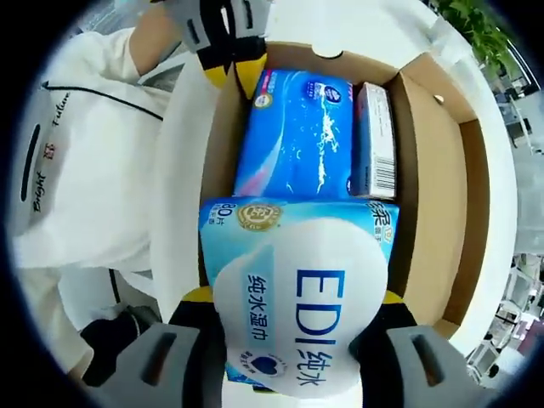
- depth of the spot at (252, 333): 6.4 cm
- depth of the spot at (278, 255): 6.5 cm
- depth of the spot at (211, 140): 10.9 cm
- depth of the spot at (142, 150): 18.0 cm
- depth of the spot at (330, 141): 14.1 cm
- depth of the spot at (390, 93): 13.5 cm
- distance from camera to the spot at (370, 130): 13.7 cm
- real distance the spot at (370, 130) to the spot at (211, 140): 13.1 cm
